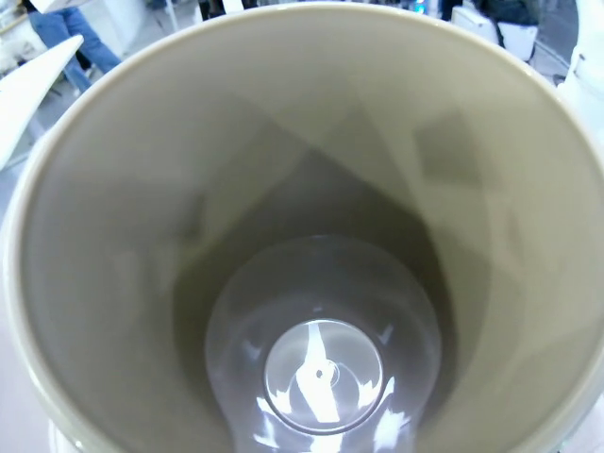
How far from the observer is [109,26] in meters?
2.14

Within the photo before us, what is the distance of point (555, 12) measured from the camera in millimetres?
2047

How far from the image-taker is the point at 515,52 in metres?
1.40

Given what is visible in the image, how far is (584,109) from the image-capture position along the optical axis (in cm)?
33.8

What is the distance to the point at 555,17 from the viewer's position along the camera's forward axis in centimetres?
201.0

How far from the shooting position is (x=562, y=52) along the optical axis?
69.58 inches

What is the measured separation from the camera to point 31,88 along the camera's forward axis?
0.61 meters

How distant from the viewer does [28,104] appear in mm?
549
